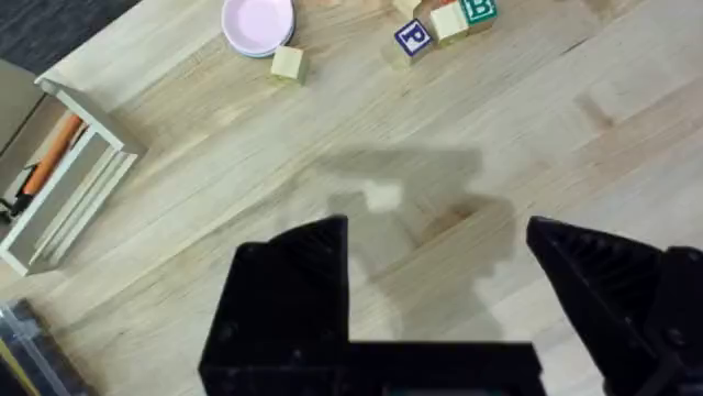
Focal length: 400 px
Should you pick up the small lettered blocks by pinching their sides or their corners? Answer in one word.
Sides
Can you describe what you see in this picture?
My open black gripper is over a light wooden surface with some small blocks, a stack of little round dishes topped by a pink one, a pale wooden organiser holding an orange-handled item, and a dark container in the corner.
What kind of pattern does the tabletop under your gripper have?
It has a light wood grain with long diagonal planks.
Give me the range from the camera to point x=412, y=107. Answer in cm.
Approx. 43 centimeters
In three-dimensional space, how far apart are the beige organiser seen at x=55, y=188 and point x=519, y=98 (cm)?
Approx. 51 centimeters
Is the beige organiser seen at x=55, y=188 less than 20 centimeters out from the lens?
No
